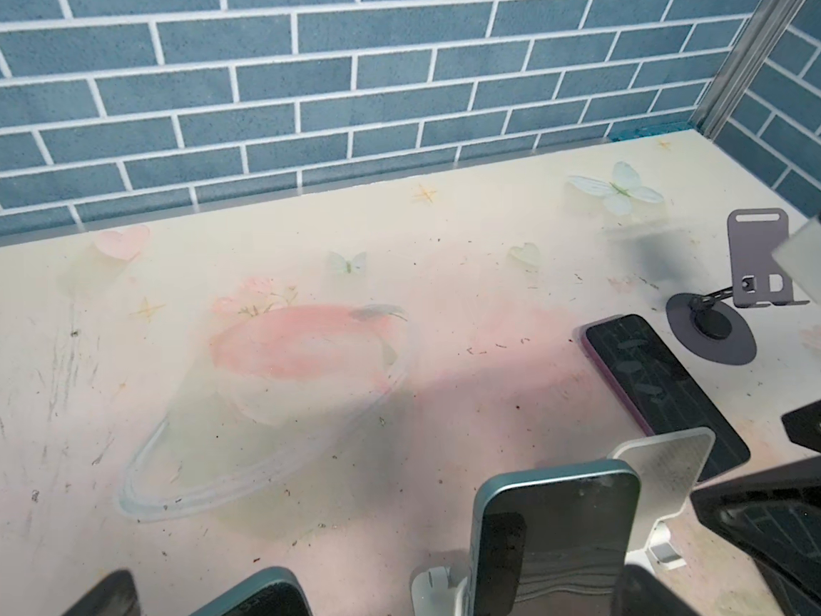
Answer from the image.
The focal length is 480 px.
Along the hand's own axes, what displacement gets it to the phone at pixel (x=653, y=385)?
right 25.5 cm, down 15.8 cm, forward 28.8 cm
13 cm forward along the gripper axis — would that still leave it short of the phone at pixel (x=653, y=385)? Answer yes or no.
yes
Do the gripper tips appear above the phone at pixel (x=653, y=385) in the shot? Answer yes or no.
no
